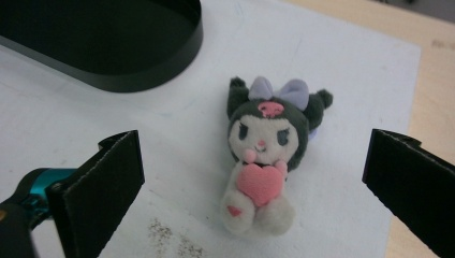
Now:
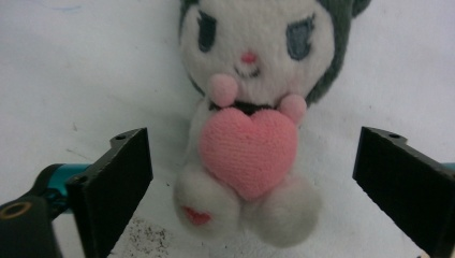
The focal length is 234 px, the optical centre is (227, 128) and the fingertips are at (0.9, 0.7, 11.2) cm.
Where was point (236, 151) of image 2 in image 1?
[255, 180]
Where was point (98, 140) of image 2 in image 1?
[169, 186]
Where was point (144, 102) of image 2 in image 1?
[198, 166]
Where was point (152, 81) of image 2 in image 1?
[204, 154]
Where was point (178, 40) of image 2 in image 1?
[228, 134]
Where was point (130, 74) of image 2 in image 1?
[192, 150]
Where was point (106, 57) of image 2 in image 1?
[181, 140]
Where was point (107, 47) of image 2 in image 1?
[182, 135]
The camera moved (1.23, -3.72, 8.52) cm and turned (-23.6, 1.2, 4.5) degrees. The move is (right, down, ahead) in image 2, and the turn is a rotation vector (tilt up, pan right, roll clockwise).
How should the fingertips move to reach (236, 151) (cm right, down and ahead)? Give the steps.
In image 1: (255, 180)
Lens distortion: small
With the camera's turn undone = (255, 180) rotated by (23.6, -1.2, -4.5) degrees = (250, 80)
Parallax in y = 80 - 151 = -71 px
Pixels from centre = 80 - 128 = -48 px
Depth = (focal length × move down - pixels from centre × move ahead) / parallax = (234 × (-3.72) - (-48) × 8.52) / (-71) = (-870.48 - (-408.96)) / (-71) = -461.52 / (-71) = 6.5 cm
Right of the camera = (x - centre x) × depth / focal length = (236 - 227) × 6.5 / 234 = 0.2 cm
Down from the camera = (y - centre y) × depth / focal length = (151 - 128) × 6.5 / 234 = 0.6 cm
Offset = (right, down, depth) - fingertips = (0.2, 0.6, 6.5) - (0.9, 0.7, 11.2) = (-0.7, -0.1, -4.7) cm
Between the fingers? maybe
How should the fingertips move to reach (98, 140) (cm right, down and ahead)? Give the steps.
In image 1: (169, 186)
Lens distortion: small
With the camera's turn undone = (169, 186) rotated by (23.6, -1.2, -4.5) degrees = (166, 93)
Parallax in x = 166 - 98 = 68 px
Pixels from centre = 166 - 227 = -61 px
Depth = (focal length × move right - pixels from centre × move ahead) / parallax = (234 × 1.23 - (-61) × 8.52) / 68 = (287.82 - (-519.72)) / 68 = 807.54 / 68 = 11.9 cm
Right of the camera = (x - centre x) × depth / focal length = (98 - 227) × 11.9 / 234 = -6.6 cm
Down from the camera = (y - centre y) × depth / focal length = (140 - 128) × 11.9 / 234 = 0.6 cm
Offset = (right, down, depth) - fingertips = (-6.6, 0.6, 11.9) - (0.9, 0.7, 11.2) = (-7.5, -0.1, 0.7) cm
Between the fingers? no
